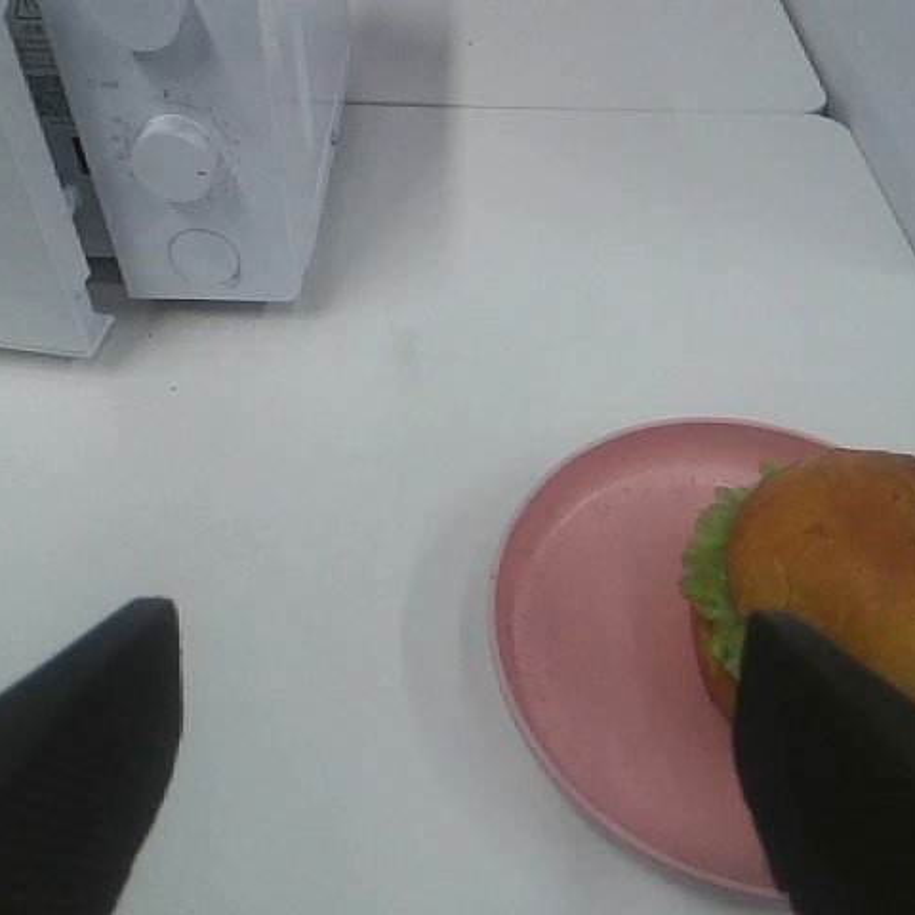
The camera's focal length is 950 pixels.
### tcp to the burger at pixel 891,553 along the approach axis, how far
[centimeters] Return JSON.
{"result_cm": 17.5}

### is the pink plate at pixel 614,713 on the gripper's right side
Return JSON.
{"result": true}

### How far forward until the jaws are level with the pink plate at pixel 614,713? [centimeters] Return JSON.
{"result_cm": 20.6}

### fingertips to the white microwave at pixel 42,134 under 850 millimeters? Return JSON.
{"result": true}

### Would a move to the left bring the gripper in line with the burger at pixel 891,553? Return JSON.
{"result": false}

